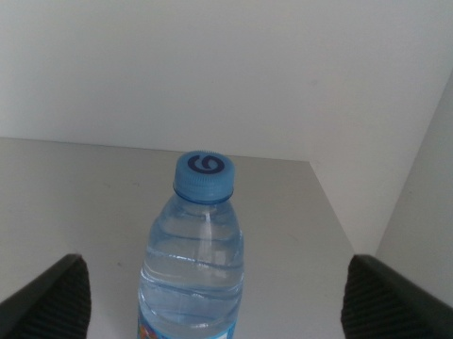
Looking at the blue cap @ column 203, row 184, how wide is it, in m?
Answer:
The blue cap @ column 203, row 184 measures 0.029m across.
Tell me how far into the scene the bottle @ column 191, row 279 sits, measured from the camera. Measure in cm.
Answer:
The distance from the camera to the bottle @ column 191, row 279 is 23.4cm.
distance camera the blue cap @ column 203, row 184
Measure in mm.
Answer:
In this image, the depth of the blue cap @ column 203, row 184 is roughly 208mm.
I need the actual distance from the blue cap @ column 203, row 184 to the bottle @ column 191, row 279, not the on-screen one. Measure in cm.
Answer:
The distance of the blue cap @ column 203, row 184 from the bottle @ column 191, row 279 is about 5.9cm.
